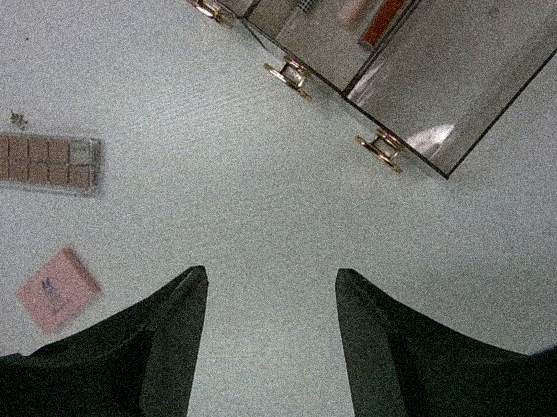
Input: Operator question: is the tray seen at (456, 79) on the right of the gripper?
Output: Yes
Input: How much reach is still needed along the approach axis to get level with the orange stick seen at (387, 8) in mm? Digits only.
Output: 200
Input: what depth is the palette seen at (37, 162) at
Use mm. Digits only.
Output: 353
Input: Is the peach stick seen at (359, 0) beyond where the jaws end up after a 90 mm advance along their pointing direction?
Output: Yes
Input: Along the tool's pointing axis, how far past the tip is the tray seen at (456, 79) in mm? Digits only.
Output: 176
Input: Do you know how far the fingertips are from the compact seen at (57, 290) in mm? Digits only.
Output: 296
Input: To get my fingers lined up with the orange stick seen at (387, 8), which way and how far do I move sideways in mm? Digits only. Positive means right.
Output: 78
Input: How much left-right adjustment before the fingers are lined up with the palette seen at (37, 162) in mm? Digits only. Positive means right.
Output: -207
